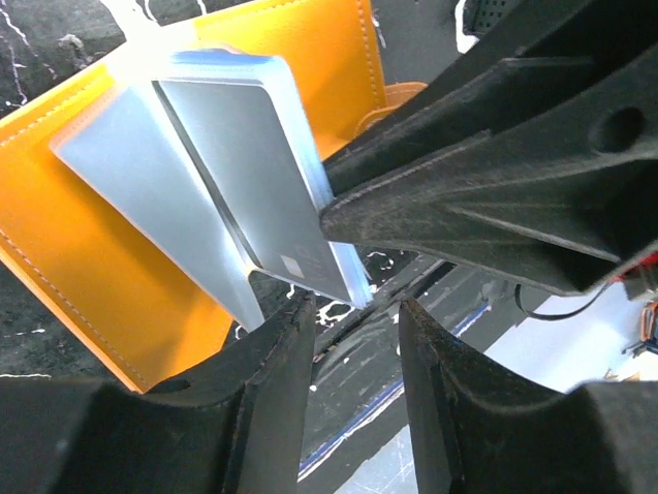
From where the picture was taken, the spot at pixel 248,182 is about 0.14m away.
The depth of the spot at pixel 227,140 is 0.13m.
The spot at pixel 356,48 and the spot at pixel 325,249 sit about 0.08m from each other.
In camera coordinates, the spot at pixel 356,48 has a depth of 0.16m.
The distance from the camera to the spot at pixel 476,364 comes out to 0.09m.
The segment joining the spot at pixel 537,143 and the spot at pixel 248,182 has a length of 0.09m.
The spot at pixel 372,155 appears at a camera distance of 0.12m.
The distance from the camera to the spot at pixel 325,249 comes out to 0.15m.
